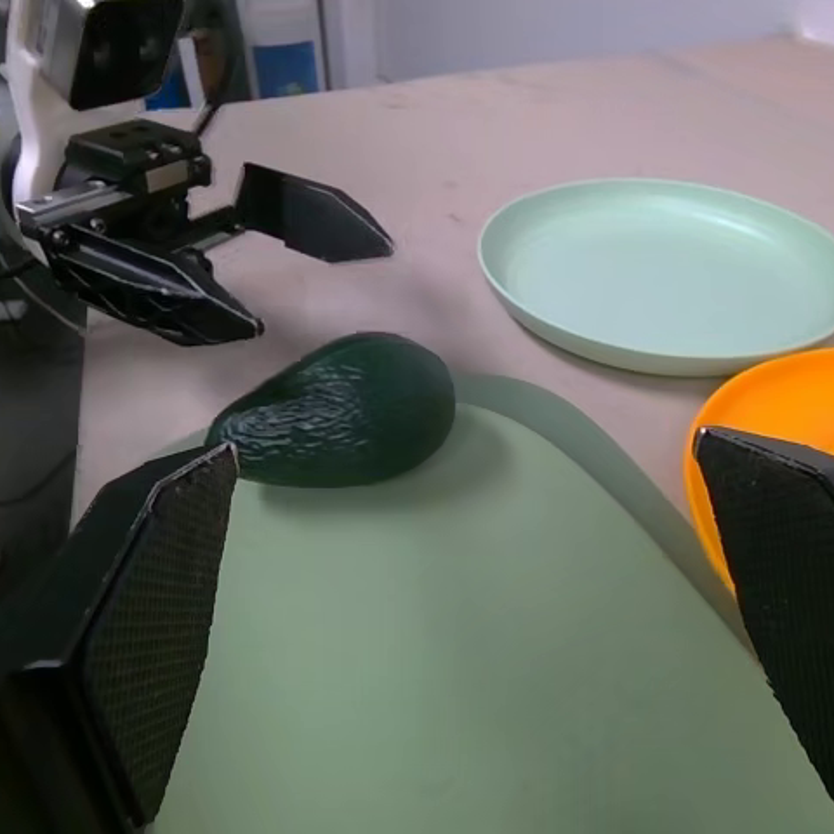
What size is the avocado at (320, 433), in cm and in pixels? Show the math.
Physical size ≈ 8.2 cm
Edges: (245, 477), (443, 364)
Size in pixels = √((443 - 245)² + (477 - 364)²) = 228 px
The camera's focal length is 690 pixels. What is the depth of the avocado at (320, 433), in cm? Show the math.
Distance = focal length · physical size / size in pixels = 690 · 8.2 / 228 = 24.8 cm
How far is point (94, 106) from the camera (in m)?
0.24
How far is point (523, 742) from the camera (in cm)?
18.1
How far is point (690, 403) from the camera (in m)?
0.29
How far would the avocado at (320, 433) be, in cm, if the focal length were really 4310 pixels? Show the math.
Distance = focal length · physical size / size in pixels = 4310 · 8.2 / 228 = 155.0 cm
